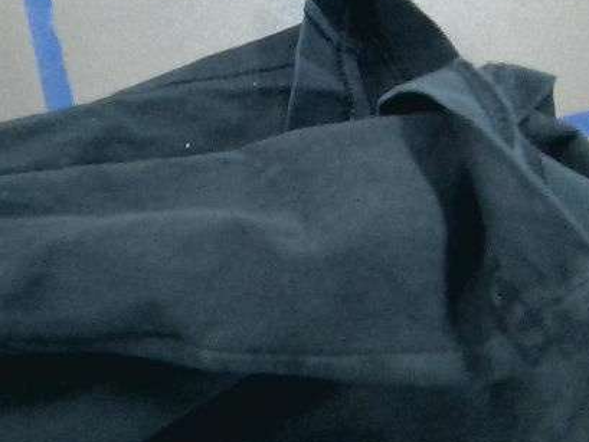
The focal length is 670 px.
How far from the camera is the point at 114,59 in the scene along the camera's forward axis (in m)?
0.244

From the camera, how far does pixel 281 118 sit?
0.764 feet

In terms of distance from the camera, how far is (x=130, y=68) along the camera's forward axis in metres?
0.243

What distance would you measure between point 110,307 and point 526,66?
175 millimetres

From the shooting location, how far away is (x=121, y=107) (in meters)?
0.228

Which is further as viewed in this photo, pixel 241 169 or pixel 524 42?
pixel 524 42

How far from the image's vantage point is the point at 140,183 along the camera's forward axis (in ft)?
0.673

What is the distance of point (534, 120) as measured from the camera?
23.9cm

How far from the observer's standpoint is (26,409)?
192mm

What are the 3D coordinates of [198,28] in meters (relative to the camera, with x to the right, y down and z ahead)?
(-0.036, -0.072, 0.250)

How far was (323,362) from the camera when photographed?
17.8 cm

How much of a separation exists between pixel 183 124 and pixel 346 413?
0.364 feet

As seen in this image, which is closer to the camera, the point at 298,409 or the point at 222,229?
the point at 222,229

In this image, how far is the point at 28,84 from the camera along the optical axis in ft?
0.782

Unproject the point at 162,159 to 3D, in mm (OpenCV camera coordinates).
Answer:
(-42, -19, 209)

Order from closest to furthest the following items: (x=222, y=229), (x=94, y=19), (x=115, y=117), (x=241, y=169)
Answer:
(x=222, y=229)
(x=241, y=169)
(x=115, y=117)
(x=94, y=19)

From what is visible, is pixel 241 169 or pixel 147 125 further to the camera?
pixel 147 125

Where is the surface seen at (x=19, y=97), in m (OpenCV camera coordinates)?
(-0.098, -0.044, 0.237)

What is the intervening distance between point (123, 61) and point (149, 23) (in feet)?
0.059

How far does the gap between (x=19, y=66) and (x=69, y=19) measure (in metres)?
0.026

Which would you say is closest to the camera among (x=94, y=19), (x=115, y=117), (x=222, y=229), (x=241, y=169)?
(x=222, y=229)

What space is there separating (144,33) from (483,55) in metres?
0.126

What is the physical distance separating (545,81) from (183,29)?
13.3 centimetres
